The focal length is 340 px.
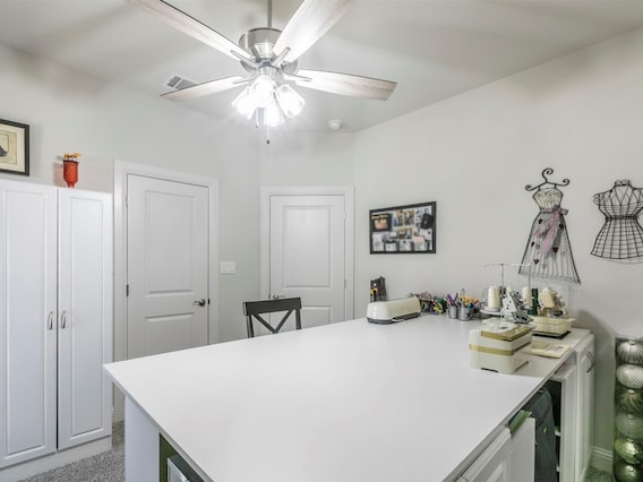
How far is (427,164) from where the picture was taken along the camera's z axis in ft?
9.85

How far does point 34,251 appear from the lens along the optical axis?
1894mm

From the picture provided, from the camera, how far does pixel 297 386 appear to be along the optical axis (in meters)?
1.09

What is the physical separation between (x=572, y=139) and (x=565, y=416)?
5.47 feet

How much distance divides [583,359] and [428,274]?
131 centimetres

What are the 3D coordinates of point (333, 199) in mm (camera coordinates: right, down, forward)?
(114, -427, 3537)

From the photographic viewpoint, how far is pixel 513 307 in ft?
5.26

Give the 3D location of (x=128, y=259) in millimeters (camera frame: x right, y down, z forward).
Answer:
(-1508, 145, 2592)

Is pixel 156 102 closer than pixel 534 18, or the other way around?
pixel 534 18

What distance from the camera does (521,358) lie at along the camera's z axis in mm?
1340

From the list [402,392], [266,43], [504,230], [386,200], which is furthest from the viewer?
[386,200]

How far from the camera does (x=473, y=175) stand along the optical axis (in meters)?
2.71

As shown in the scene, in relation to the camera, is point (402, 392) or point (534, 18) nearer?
point (402, 392)

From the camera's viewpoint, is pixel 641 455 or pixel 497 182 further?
pixel 497 182

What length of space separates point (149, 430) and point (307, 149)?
294 centimetres

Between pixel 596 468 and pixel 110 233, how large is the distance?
3.34m

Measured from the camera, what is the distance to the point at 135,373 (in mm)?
1193

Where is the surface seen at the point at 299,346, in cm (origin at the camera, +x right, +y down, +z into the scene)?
(-11, 49, 159)

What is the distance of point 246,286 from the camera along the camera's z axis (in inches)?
134

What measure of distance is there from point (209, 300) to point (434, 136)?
8.06 ft

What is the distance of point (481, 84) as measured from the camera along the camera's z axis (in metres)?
2.63

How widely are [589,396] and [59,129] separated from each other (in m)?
3.60

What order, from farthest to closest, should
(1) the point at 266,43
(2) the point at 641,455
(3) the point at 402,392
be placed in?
(2) the point at 641,455 > (1) the point at 266,43 > (3) the point at 402,392
